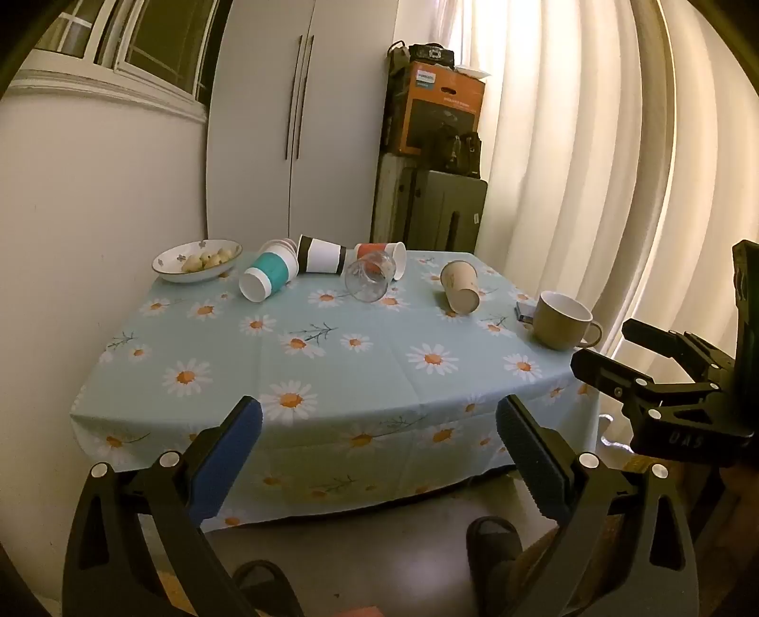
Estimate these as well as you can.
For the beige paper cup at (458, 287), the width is 0.06 meters.
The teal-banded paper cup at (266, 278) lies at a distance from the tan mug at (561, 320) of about 0.45 meters.
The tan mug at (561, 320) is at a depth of 0.38 meters.
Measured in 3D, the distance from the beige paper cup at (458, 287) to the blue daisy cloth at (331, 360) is 0.24 meters.
